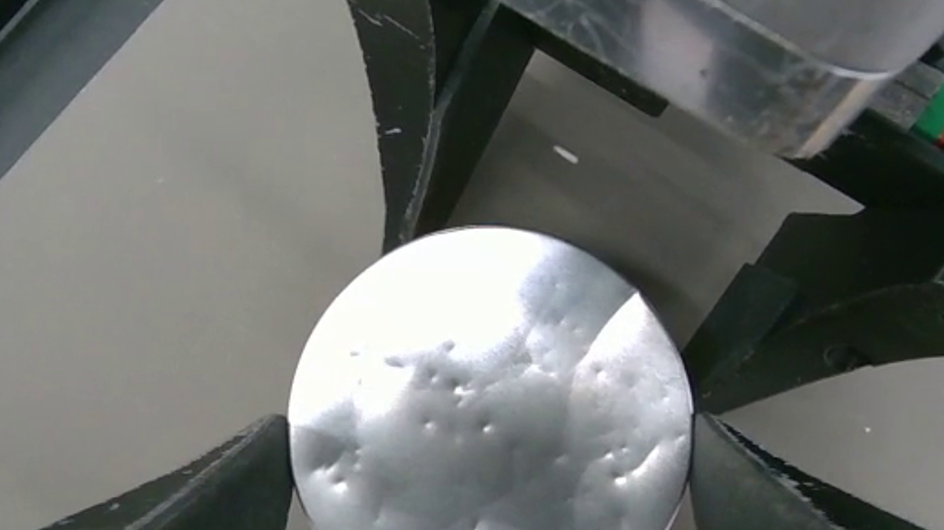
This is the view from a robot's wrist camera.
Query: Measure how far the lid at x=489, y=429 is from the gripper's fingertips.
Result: 1.1 cm
